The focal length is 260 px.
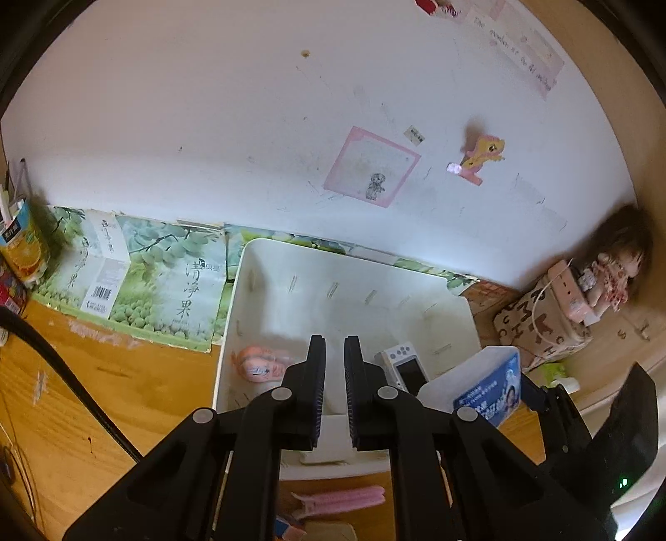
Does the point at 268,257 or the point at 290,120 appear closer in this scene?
the point at 290,120

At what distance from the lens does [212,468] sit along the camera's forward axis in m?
0.050

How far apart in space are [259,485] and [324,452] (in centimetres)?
22.0

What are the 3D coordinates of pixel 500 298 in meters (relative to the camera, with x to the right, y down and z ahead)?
(0.333, 0.040, 0.433)

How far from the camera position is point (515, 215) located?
0.267 m

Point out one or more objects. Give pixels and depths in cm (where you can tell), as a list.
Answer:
- white bin [233,325]
- doll [612,271]
- juice carton [23,246]
- pink hair clip [346,500]
- pink clear box [260,366]
- patterned bag [541,321]: 34.8 cm

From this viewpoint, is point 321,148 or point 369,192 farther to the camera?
point 369,192

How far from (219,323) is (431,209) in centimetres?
28.6

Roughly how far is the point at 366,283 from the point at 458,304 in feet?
0.483

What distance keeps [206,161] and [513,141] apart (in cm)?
30.7

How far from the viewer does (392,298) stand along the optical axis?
1.257 ft

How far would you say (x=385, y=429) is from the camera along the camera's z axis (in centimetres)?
6.8

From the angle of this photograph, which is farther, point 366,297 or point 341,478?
point 366,297

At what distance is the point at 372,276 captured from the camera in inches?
13.39

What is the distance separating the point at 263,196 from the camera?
23.9 cm

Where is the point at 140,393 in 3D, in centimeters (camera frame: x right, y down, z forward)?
(-21.9, 13.1, 20.6)

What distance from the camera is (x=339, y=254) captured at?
0.308 meters

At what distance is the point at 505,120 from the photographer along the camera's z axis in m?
0.170
